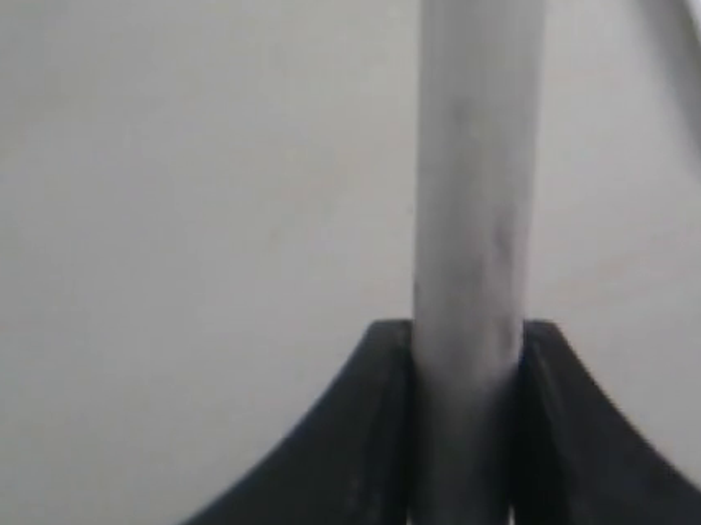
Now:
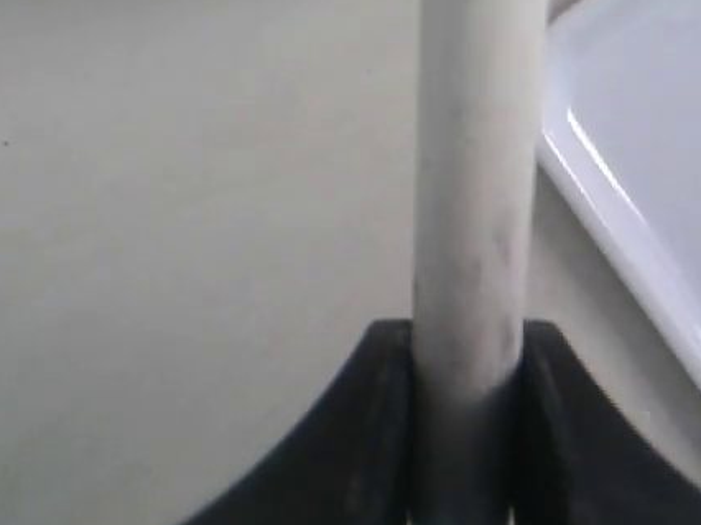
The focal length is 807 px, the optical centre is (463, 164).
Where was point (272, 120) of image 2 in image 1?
out of view
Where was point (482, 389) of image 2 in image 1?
moved
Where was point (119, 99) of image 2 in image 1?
out of view
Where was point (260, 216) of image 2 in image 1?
out of view
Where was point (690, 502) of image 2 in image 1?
on the gripper
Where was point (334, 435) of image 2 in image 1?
on the gripper
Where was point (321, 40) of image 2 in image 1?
out of view
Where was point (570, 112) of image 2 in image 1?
out of view
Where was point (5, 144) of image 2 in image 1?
out of view
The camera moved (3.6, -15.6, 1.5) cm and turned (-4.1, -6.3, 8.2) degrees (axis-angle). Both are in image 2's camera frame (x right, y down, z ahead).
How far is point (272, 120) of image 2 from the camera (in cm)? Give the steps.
Same point in image 1: out of view, so can't triangulate
Depth ~ 25.7 cm
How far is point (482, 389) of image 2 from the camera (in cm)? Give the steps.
Same point in image 1: it moved, so can't triangulate
Depth ~ 9.7 cm
